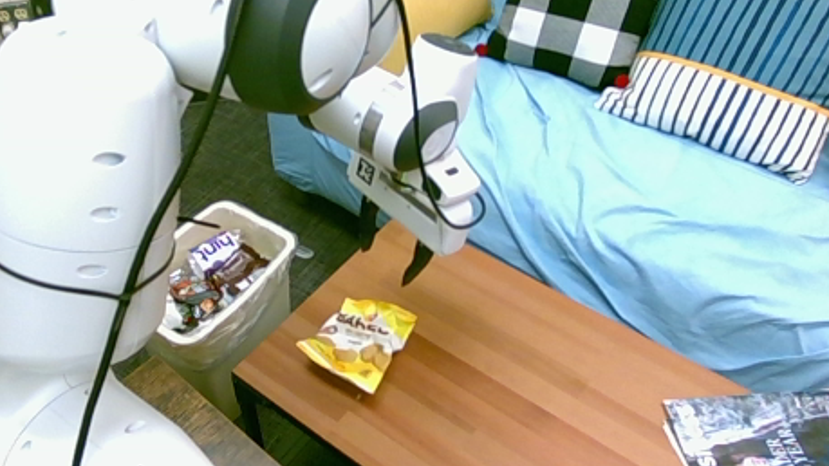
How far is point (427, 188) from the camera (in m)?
0.86
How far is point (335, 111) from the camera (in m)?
0.77
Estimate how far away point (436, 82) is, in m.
0.76
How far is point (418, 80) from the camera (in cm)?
75.6
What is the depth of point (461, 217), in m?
0.87
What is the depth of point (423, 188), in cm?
86.2
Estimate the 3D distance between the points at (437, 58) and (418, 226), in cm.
23.2
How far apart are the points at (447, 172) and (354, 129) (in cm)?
15.2
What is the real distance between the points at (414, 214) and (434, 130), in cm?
18.2
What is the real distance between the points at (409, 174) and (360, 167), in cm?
12.0
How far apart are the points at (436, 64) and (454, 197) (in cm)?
16.4
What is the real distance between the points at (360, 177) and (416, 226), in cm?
11.5
